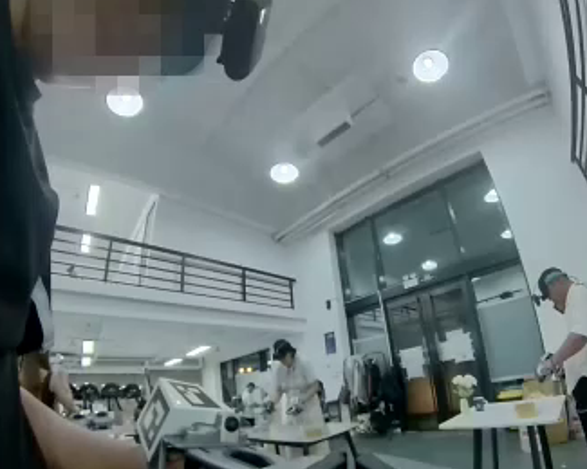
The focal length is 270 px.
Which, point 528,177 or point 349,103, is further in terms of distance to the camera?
point 349,103

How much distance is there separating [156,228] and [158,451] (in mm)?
5267

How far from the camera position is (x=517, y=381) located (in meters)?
2.592

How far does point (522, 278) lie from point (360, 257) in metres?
3.071

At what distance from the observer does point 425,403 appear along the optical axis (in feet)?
11.148

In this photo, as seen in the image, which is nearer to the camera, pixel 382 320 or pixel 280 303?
pixel 382 320

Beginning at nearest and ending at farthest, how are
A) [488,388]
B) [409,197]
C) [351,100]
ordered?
[488,388] → [351,100] → [409,197]

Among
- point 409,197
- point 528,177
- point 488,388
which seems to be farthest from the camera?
point 409,197

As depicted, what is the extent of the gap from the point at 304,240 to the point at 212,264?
2.177m

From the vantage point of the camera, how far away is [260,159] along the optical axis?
5.352 meters

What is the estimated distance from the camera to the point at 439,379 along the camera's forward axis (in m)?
3.400

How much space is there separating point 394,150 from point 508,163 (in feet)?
6.519

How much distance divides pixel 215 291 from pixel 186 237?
115.6 cm

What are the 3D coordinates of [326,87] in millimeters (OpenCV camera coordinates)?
(427, -2327, 4348)

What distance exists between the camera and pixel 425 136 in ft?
15.260

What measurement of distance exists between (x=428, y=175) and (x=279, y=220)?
3361mm

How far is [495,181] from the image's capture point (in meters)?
3.682

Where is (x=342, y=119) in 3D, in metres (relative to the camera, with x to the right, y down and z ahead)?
(0.654, -1.701, 4.086)

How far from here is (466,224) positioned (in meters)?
4.102

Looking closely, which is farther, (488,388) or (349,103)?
(349,103)

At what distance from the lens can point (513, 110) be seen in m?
3.638

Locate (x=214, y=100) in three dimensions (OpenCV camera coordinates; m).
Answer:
(-1.274, -2.149, 4.481)

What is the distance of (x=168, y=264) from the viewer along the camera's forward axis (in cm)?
468.2
